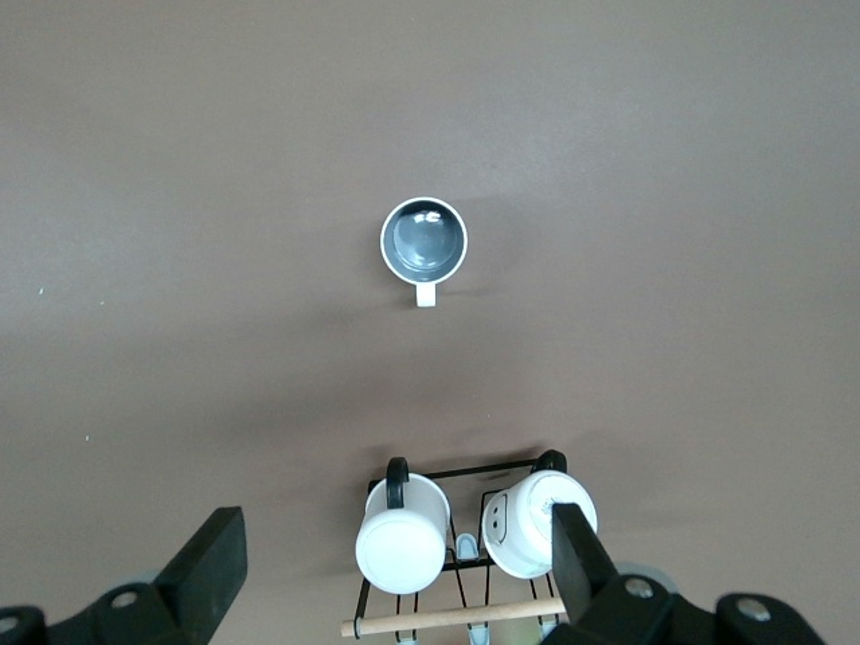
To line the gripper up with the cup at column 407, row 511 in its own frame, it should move 11 mm left and 159 mm down.
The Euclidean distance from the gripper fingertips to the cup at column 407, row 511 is 359 mm.
